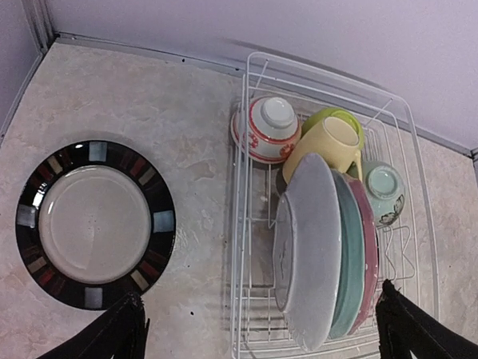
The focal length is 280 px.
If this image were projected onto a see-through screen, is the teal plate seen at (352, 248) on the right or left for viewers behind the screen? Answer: left
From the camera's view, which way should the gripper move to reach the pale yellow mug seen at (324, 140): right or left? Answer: right
